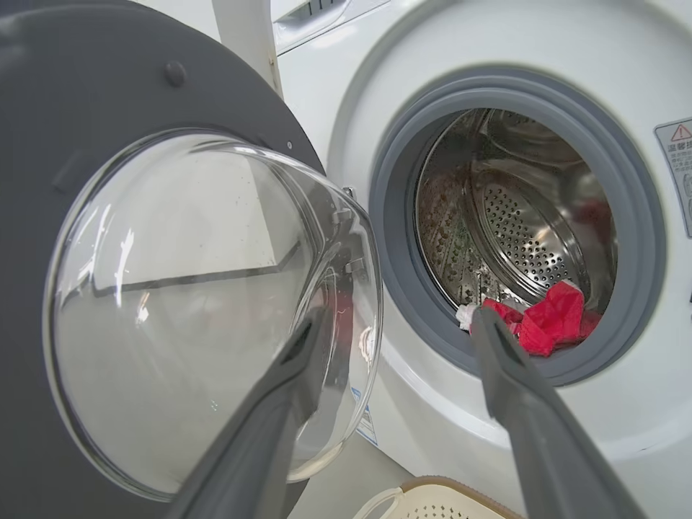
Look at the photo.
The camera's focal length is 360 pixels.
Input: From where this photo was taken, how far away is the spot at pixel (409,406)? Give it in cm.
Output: Roughly 53.1 centimetres.
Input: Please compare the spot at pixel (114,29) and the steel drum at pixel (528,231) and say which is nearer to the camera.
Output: The spot at pixel (114,29), it seems.
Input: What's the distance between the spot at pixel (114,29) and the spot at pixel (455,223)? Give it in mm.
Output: I'd say 585 millimetres.
